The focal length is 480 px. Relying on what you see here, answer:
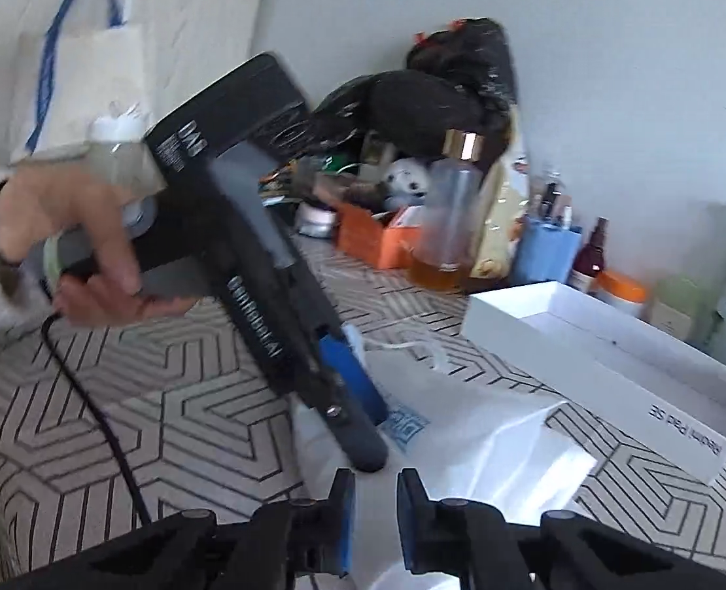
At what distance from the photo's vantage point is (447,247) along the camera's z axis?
57.0cm

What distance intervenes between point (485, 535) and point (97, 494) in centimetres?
21.5

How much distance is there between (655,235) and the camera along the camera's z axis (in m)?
0.579

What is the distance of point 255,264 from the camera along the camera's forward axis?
191 mm

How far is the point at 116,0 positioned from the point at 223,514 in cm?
107.9

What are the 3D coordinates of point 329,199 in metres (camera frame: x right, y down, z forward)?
(-0.045, -0.129, 0.650)

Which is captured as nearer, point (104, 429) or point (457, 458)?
point (457, 458)

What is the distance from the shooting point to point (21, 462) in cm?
21.3

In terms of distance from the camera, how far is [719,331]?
0.477m

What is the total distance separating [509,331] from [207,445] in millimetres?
273

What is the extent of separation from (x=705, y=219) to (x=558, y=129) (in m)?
0.251

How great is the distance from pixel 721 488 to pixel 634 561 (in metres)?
0.338

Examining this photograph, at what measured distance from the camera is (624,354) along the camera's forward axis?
0.489 meters

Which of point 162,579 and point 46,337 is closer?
point 162,579

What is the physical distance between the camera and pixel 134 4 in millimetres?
887

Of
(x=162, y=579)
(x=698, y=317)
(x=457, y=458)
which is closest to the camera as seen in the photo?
(x=162, y=579)

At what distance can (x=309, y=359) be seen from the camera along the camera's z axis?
19.6cm

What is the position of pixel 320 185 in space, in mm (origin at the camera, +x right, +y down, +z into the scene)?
(-59, -153, 666)

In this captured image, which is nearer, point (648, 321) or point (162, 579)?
point (162, 579)

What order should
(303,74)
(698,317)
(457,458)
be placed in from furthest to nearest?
1. (303,74)
2. (698,317)
3. (457,458)

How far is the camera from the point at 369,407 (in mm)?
254

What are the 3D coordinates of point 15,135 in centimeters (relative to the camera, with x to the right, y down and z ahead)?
(-68.8, -34.6, 75.7)

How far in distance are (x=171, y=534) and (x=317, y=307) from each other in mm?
206
